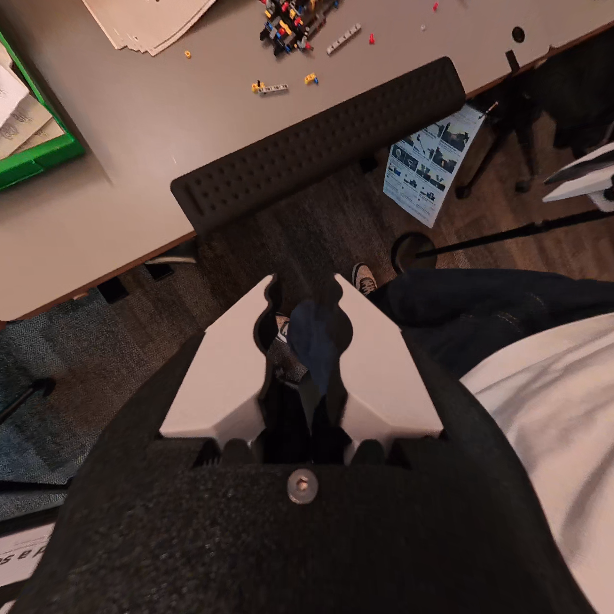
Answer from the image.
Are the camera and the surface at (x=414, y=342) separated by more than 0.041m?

yep

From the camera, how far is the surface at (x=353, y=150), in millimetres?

478mm

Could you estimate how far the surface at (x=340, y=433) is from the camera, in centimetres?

40.2cm

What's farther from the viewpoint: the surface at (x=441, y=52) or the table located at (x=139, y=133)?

the surface at (x=441, y=52)

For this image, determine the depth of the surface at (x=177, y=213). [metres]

0.437m

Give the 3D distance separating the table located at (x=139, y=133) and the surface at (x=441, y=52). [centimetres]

61.2cm

